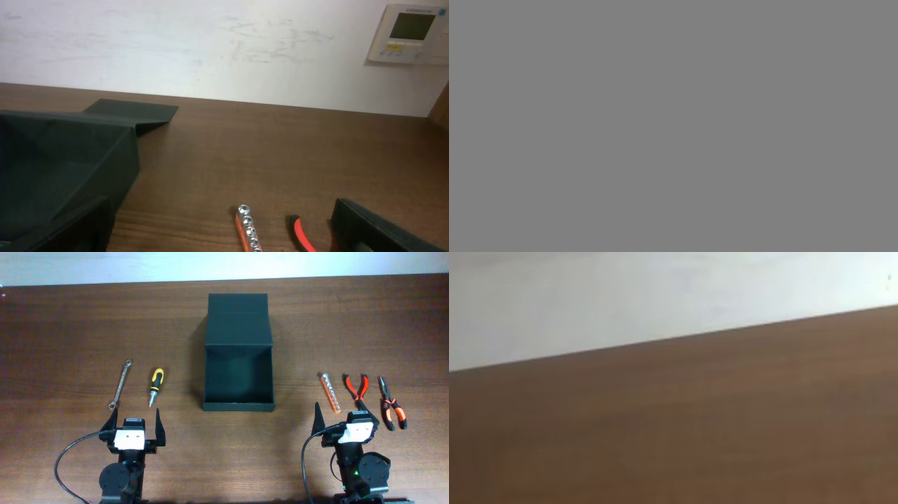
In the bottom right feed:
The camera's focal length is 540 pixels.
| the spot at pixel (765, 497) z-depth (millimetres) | 361 |
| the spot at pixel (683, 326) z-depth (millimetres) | 627 |
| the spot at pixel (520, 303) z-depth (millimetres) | 635 |
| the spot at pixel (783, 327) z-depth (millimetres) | 595 |
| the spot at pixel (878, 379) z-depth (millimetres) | 458 |
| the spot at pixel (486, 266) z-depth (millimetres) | 618 |
